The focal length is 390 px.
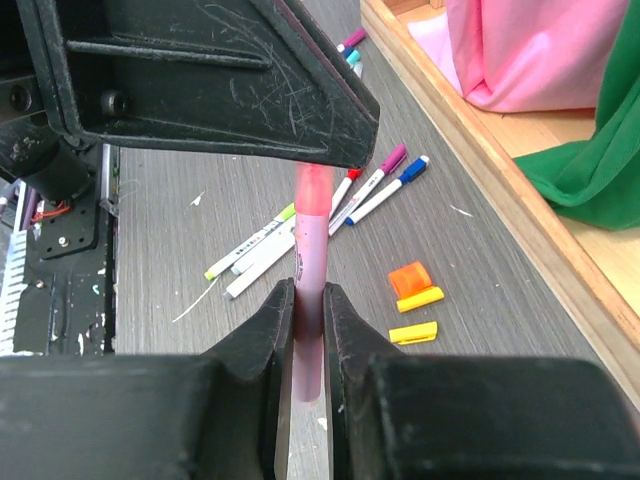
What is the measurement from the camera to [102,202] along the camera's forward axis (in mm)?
472

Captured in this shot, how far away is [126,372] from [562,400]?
36 millimetres

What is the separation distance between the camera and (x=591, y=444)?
0.030 m

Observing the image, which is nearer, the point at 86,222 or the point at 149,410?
the point at 149,410

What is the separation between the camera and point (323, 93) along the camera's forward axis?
106mm

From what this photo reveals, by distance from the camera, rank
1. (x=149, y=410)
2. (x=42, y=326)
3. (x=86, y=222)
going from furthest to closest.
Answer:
1. (x=86, y=222)
2. (x=42, y=326)
3. (x=149, y=410)

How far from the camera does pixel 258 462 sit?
0.064 m

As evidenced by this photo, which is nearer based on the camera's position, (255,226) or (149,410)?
(149,410)

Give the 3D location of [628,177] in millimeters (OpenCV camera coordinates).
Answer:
(221, -47, 273)

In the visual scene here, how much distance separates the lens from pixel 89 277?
1.422ft

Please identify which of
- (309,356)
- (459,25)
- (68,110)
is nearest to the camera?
(68,110)

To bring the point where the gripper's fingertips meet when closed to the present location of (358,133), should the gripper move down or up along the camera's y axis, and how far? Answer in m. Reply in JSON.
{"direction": "up", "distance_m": 0.049}

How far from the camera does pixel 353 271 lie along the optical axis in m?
0.387

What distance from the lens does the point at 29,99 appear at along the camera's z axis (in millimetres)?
100

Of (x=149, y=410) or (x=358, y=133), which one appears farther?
(x=358, y=133)

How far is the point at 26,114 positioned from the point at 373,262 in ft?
1.052

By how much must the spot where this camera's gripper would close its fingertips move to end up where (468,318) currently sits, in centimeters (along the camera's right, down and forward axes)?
(14.0, 4.8, 20.0)

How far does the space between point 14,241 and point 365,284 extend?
426 millimetres

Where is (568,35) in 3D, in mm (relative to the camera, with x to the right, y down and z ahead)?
(219, -180, 335)

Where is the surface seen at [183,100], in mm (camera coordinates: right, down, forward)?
(-36, -40, 109)

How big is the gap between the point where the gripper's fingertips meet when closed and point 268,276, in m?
0.254

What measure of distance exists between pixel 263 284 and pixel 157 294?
11.5 centimetres

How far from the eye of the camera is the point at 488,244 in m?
0.377

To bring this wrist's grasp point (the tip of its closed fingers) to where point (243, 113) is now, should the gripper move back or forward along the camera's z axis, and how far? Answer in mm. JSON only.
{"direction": "back", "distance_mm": 39}

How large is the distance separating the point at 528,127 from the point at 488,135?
0.086m

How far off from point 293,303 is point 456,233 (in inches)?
11.84

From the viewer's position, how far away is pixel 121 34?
0.333 ft
